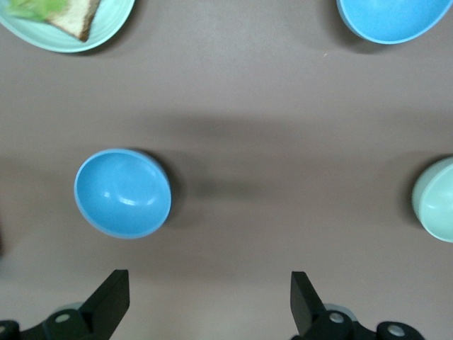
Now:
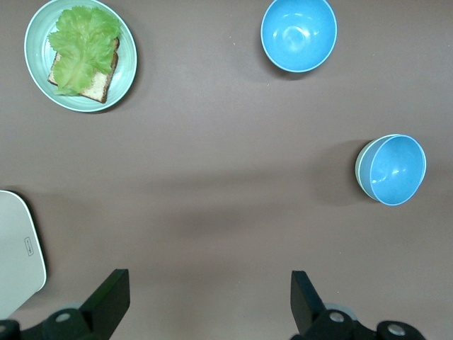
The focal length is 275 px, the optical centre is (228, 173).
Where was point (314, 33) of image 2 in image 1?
out of view
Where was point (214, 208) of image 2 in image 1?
[219, 208]
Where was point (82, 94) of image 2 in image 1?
[51, 22]
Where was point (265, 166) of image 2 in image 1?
[296, 166]
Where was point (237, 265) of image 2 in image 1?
[236, 277]
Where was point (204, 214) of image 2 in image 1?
[206, 213]
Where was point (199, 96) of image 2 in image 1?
[225, 55]
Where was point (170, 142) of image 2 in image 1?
[173, 114]
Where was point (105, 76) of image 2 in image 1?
[87, 0]
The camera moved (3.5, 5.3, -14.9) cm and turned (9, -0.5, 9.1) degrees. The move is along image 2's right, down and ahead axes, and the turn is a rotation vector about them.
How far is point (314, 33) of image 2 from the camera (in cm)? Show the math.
Match in image 1: out of view, so can't triangulate
Estimated depth ≈ 51.2 cm
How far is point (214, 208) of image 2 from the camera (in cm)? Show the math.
Match in image 1: (219, 208)
Lens distortion: small
Without the rotation = (219, 208) rotated by (-9, 0.5, -9.1) degrees = (230, 254)
Shift in y = 254 - 208 = 46 px
Pixels from centre = 254 - 173 = 81 px
Depth = (focal length × move down - pixels from centre × move ahead) / shift = (275 × 5.3 - 81 × (-14.9)) / 46 = (1457.5 - (-1206.9)) / 46 = 2664.4 / 46 = 57.9 cm
